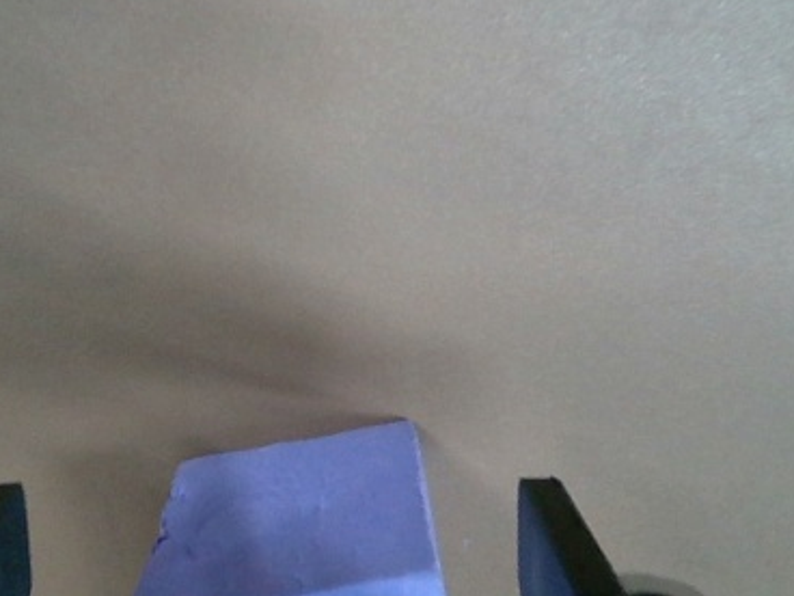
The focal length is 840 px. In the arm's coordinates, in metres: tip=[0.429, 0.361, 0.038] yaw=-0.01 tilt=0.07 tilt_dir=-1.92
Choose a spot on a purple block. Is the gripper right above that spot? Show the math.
Purple block: at (292, 571)
Where the gripper would land: (287, 398)
Gap right in the image ≈ 0.004 m
Gap up in the image ≈ -0.010 m
Image right, in the arm's axes = (cos(yaw), sin(yaw)) = (cos(-0.01), sin(-0.01)) = (1.000, -0.010)
Image up, in the arm's axes = (-sin(yaw), cos(yaw)) = (0.010, 1.000)
Move = gap right × image right + gap up × image up = 0.004 × (1.000, -0.010) + (-0.010) × (0.010, 1.000) = (0.004, -0.010) m
Target = tip + move = (0.429, 0.361) + (0.004, -0.010) = (0.433, 0.351) m
Distance to move = √(0.004² + (-0.010)²) = 0.011 m
Lined up (within 0.02 m)? 0.011 < 0.02, so yes
